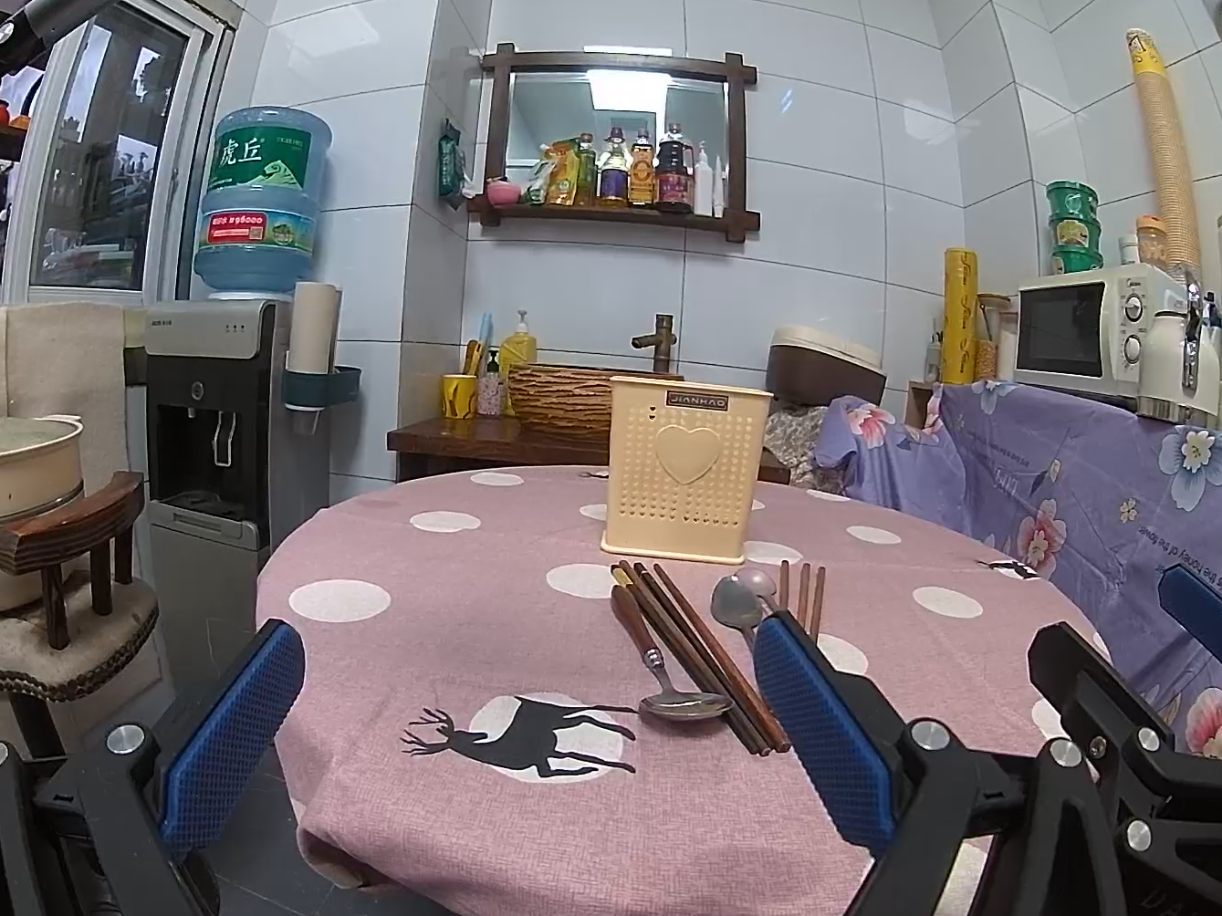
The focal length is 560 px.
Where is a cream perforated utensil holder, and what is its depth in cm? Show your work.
Location: (682, 442)
Opposite edges: (609, 463), (756, 478)
Span in the image = √((756 − 609)² + (478 − 463)²) = 148 px
Real span ≈ 13.1 cm
Depth = focal length × real span / span in the image = 560 × 13.1 / 148 = 49.6 cm
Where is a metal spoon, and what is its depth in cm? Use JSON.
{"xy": [676, 706], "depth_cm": 25.0}
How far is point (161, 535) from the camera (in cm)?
98.7
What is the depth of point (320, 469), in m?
1.171
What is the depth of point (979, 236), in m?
1.106
